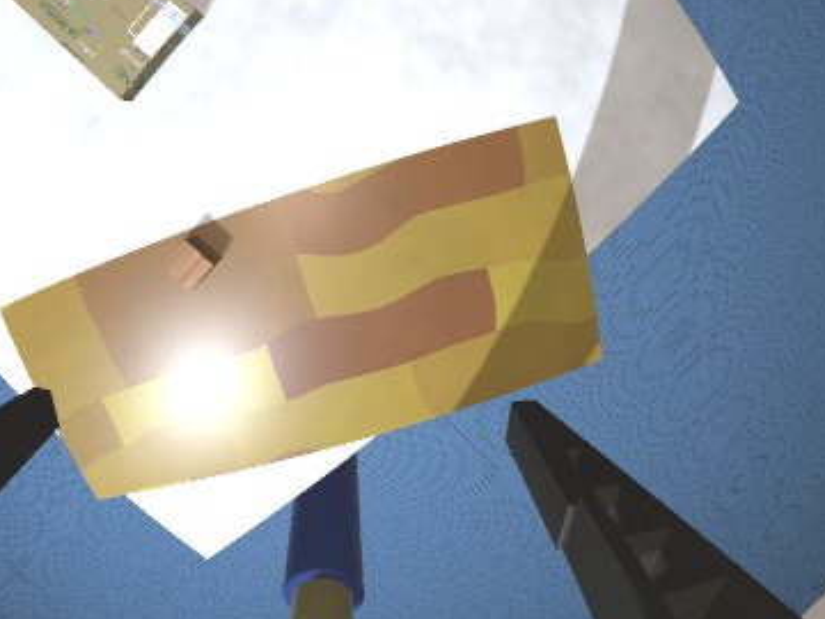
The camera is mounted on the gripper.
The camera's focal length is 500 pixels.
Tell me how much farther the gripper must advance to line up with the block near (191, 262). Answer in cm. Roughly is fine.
27 cm
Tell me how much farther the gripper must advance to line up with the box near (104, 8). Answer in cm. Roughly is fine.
28 cm
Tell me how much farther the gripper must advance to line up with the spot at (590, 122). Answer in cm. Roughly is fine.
31 cm
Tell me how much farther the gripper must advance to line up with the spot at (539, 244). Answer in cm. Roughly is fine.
31 cm
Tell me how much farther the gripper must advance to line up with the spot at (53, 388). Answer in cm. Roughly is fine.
30 cm
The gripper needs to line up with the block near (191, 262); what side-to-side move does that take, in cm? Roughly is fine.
left by 11 cm
